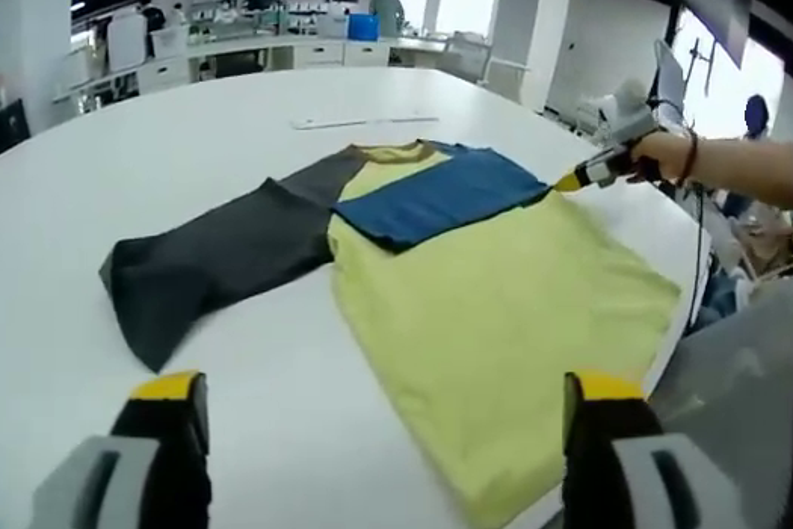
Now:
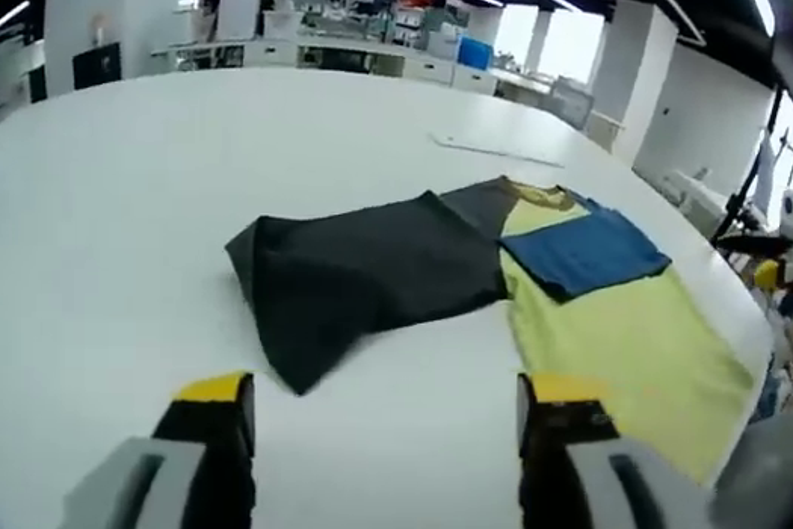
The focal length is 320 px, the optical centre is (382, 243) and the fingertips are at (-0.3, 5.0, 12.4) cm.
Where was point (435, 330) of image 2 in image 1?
[258, 302]
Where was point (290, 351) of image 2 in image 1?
[145, 344]
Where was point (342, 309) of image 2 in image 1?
[176, 301]
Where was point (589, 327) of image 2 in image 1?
[433, 270]
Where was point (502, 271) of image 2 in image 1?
[327, 236]
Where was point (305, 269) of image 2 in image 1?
[150, 276]
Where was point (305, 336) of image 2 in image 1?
[152, 329]
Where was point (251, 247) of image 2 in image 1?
[110, 268]
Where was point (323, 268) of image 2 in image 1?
[163, 271]
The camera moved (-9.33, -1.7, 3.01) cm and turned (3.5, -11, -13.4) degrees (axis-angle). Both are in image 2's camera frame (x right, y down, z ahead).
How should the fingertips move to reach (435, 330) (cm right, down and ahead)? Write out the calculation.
In image 1: (258, 302)
Lens distortion: too large to triangulate
Depth by eye ≈ 20.6 cm
Right of the camera ≈ 3.6 cm
Down from the camera ≈ 5.8 cm
Offset = (right, down, depth) - fingertips = (3.6, 5.8, 20.6) - (-0.3, 5.0, 12.4) = (3.9, 0.8, 8.2) cm
Between the fingers? no
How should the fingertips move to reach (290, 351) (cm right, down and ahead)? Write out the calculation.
In image 1: (145, 344)
Lens distortion: too large to triangulate
Depth by eye ≈ 16.8 cm
Right of the camera ≈ -5.2 cm
Down from the camera ≈ 6.1 cm
Offset = (right, down, depth) - fingertips = (-5.2, 6.1, 16.8) - (-0.3, 5.0, 12.4) = (-4.9, 1.1, 4.4) cm
Between the fingers? no
